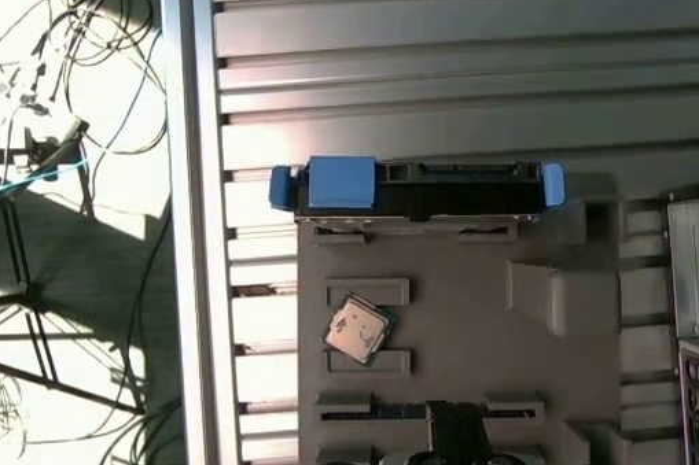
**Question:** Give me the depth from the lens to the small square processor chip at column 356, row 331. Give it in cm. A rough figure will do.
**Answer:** 35 cm

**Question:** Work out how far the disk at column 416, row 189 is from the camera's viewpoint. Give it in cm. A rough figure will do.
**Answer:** 22 cm

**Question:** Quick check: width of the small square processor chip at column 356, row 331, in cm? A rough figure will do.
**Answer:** 4 cm

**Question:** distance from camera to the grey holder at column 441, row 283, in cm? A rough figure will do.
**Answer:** 37 cm

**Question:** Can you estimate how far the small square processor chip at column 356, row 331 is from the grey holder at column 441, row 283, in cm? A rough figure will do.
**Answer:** 6 cm

